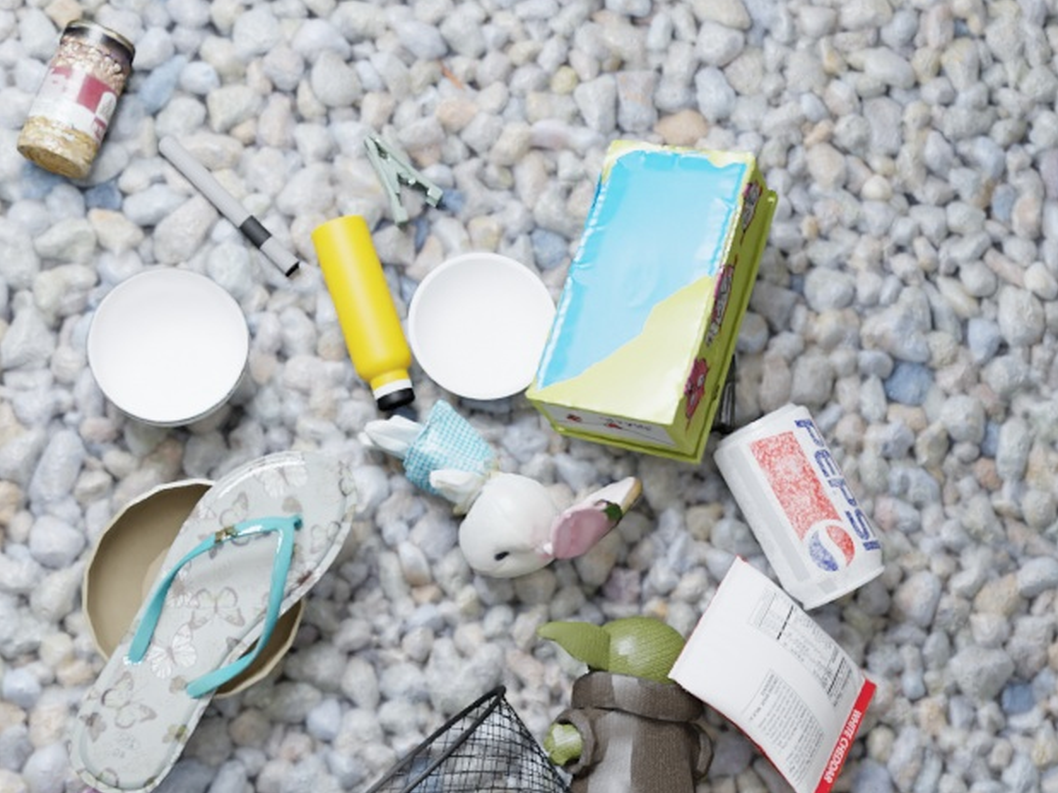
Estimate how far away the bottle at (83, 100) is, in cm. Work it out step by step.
Opposite edges: (109, 28), (48, 171)
True size ≈ 11.6 cm
Size in pixels = √((109 - 48)² + (171 - 28)²) = 155 px
Focal length ≈ 1570 px
Distance from the camera = focal length · true size / size in pixels = 1570 · 11.6 / 155 = 117.5 cm
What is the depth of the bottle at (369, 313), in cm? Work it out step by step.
Opposite edges: (335, 218), (400, 407)
True size ≈ 14.8 cm
Size in pixels = √((400 - 335)² + (407 - 218)²) = 200 px
Distance from the camera = focal length · true size / size in pixels = 1570 · 14.8 / 200 = 116.2 cm
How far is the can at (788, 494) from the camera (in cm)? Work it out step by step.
Opposite edges: (753, 421), (848, 595)
True size ≈ 14.5 cm
Size in pixels = √((848 - 753)² + (595 - 421)²) = 198 px
Distance from the camera = focal length · true size / size in pixels = 1570 · 14.5 / 198 = 115.0 cm
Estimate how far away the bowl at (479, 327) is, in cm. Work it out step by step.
Opposite edges: (404, 321), (553, 321)
True size ≈ 11.1 cm
Size in pixels = 553 - 404 = 149 px
Distance from the camera = focal length · true size / size in pixels = 1570 · 11.1 / 149 = 117.0 cm
